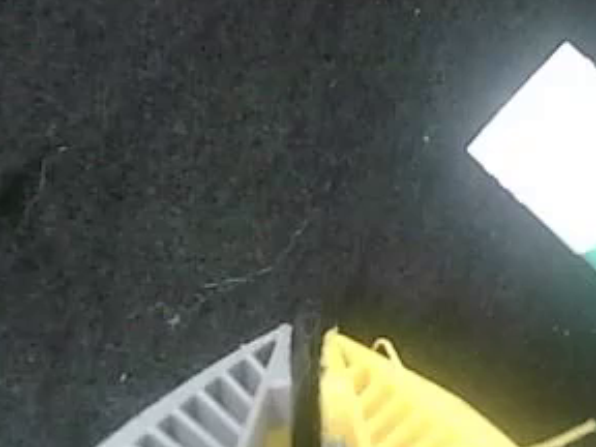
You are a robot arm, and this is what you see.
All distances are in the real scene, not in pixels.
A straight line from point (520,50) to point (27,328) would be 3 in long.
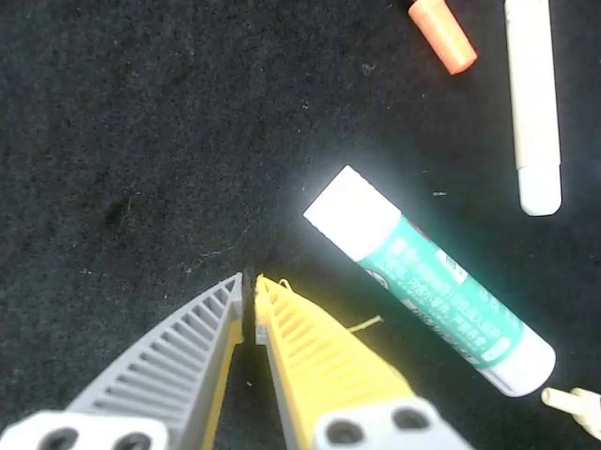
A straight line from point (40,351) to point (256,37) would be 5 in long.
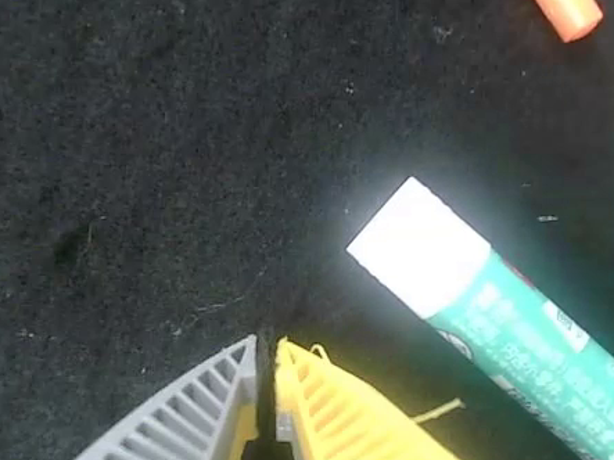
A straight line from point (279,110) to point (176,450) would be 3 in long.
